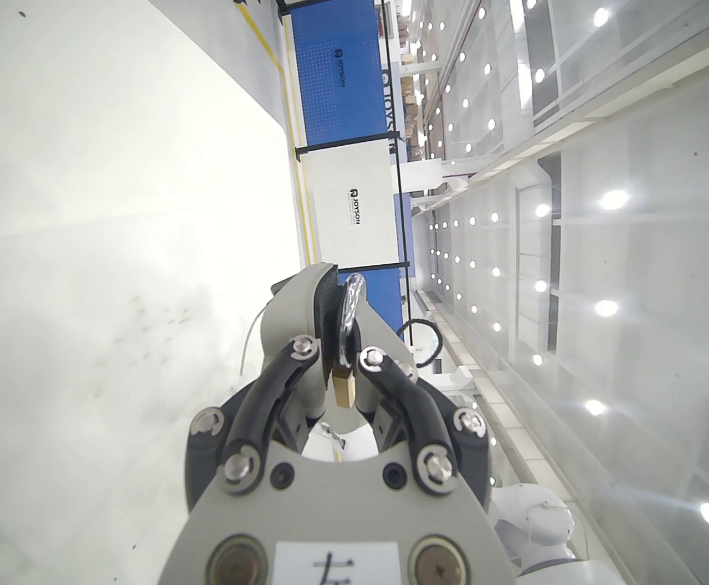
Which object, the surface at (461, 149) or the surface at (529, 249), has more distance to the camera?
surface at (461, 149)
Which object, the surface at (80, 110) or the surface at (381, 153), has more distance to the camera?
surface at (381, 153)
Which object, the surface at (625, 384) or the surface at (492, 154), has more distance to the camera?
surface at (492, 154)
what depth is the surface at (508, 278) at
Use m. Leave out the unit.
6.08
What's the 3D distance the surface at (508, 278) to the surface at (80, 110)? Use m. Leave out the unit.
7.15
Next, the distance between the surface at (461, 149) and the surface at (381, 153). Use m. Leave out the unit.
5.26
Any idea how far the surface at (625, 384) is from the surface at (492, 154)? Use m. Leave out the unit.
5.04
